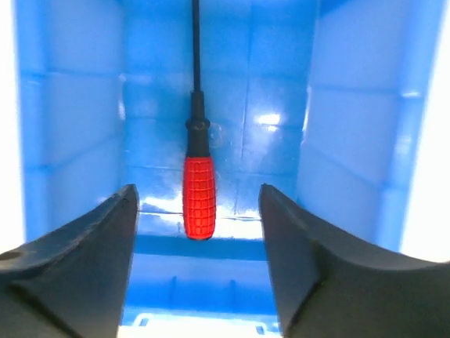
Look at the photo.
Input: I want to know how far the blue bin seen at [74, 103] is from the camera. Answer in millimetres.
Output: 157
Input: how much distance between gripper fingers and the screwdriver seen at [199, 197]
Answer in millimetres.
Output: 78
Input: State whether the blue bin seen at [74, 103] appears left or right of the gripper.
Output: left
